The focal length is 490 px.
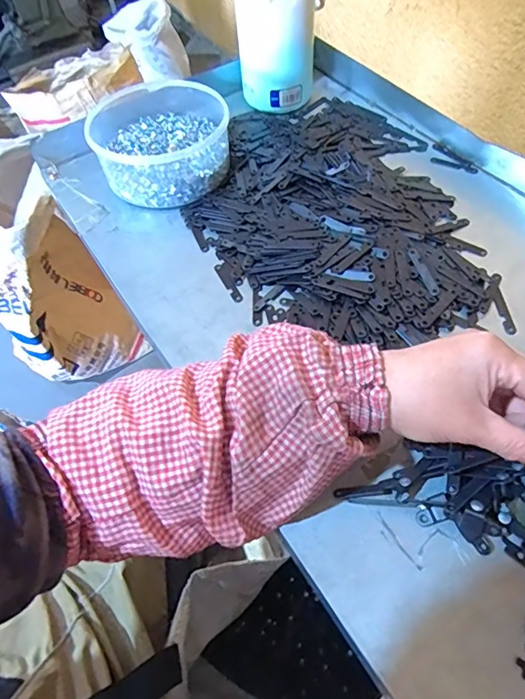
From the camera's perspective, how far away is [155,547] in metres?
0.316

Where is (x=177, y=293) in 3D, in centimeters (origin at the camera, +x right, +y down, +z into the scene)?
(-8.0, -5.4, 45.4)

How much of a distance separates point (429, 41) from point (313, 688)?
1.568m

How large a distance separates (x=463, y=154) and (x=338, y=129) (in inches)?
5.90

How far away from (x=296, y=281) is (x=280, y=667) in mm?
560

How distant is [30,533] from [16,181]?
1.126 metres

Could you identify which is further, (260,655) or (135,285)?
(260,655)

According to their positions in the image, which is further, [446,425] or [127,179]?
[127,179]

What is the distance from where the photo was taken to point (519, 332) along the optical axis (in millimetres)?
407

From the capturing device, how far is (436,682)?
283mm

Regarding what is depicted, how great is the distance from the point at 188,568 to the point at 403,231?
0.422 metres

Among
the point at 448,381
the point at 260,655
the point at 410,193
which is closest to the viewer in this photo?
the point at 448,381

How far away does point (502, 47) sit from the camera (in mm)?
1179

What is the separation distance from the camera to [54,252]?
1.341 metres

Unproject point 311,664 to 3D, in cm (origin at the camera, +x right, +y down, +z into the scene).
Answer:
(6.9, 43.3, 69.1)

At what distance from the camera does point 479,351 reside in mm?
278

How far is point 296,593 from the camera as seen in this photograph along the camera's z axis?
716 mm

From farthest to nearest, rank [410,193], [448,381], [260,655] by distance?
[260,655]
[410,193]
[448,381]

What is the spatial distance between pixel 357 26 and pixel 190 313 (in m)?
1.587

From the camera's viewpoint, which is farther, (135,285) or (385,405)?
(135,285)

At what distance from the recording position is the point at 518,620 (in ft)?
0.964

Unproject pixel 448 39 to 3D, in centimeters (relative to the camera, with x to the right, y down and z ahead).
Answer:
(51.8, -86.5, 130.2)

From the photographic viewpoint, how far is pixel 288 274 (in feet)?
1.455
